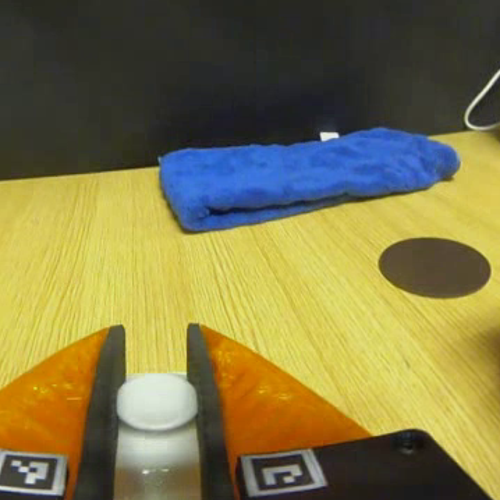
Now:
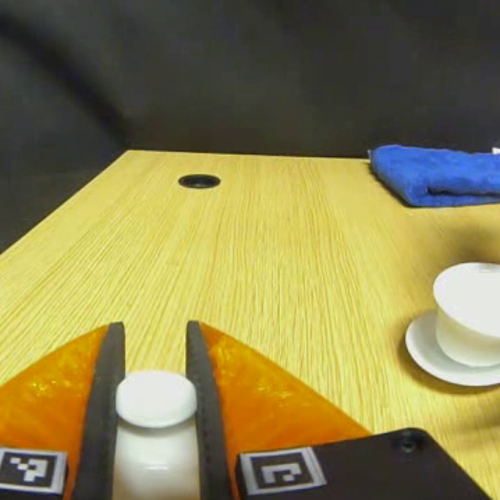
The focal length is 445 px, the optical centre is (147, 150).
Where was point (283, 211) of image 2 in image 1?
[29, 253]
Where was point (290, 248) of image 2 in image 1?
[10, 310]
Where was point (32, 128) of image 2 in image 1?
out of view
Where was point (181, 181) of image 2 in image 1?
out of view
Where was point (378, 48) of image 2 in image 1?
[148, 39]
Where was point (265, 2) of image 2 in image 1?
[6, 4]
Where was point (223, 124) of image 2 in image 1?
out of view
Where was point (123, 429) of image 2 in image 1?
on the gripper
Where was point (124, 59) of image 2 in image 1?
out of view
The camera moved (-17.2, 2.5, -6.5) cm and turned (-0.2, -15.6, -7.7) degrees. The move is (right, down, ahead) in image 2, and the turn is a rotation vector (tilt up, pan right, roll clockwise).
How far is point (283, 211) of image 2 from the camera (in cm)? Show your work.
Match in image 1: (29, 253)
Lens distortion: too large to triangulate
Estimated depth ≈ 49.9 cm
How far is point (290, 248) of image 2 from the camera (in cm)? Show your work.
Match in image 1: (10, 310)
Lens distortion: too large to triangulate
Estimated depth ≈ 40.0 cm
